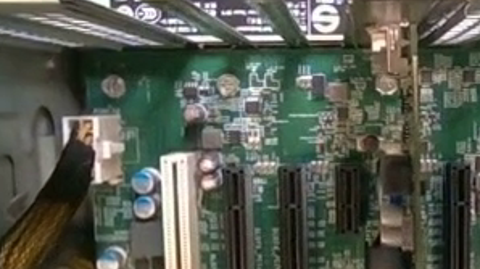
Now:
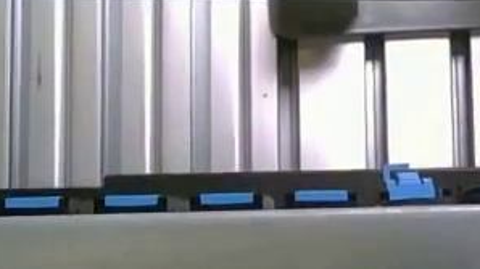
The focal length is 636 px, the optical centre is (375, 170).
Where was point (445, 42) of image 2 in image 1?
out of view
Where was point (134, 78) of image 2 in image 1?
out of view
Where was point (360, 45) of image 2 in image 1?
out of view
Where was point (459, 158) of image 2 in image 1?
out of view
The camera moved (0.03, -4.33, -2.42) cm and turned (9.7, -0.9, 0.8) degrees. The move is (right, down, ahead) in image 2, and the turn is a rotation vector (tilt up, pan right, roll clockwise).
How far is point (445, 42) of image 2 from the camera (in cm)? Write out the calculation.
Match in image 1: out of view, so can't triangulate
Depth ~ 29.1 cm
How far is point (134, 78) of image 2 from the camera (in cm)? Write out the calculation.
Match in image 1: out of view, so can't triangulate
Depth ~ 28.3 cm
